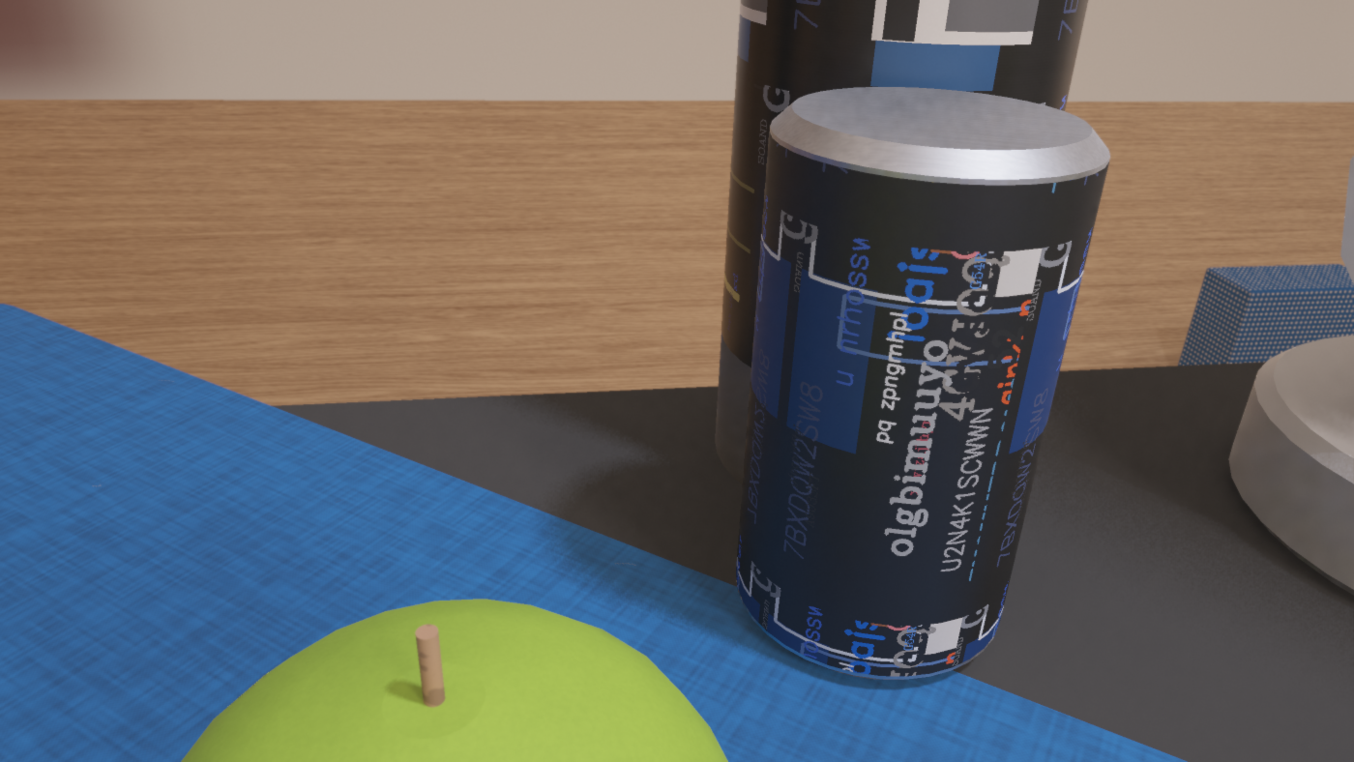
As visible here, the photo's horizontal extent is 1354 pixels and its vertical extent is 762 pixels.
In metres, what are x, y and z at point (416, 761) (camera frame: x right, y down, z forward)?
(-0.028, 0.041, 0.106)

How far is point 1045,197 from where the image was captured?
0.555 ft

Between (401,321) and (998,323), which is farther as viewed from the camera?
(401,321)

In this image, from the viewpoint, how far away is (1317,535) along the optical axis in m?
0.26

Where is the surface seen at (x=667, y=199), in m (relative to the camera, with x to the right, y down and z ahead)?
(-0.030, -0.582, 3.110)

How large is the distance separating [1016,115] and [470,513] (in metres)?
0.18

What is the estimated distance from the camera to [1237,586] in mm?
260

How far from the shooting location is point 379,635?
4.92 inches

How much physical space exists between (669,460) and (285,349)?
192.9 centimetres

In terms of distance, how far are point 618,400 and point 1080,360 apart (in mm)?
2007

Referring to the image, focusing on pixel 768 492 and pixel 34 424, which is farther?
pixel 34 424

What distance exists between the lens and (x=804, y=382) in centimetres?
19.5

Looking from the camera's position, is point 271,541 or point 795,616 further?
point 271,541

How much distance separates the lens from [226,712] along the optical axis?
12.4 cm

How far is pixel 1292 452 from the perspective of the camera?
0.878 feet

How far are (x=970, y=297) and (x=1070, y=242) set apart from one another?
0.02 m

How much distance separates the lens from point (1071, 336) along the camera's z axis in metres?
2.25

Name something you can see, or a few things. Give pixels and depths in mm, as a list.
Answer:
- can (905, 366): 182 mm
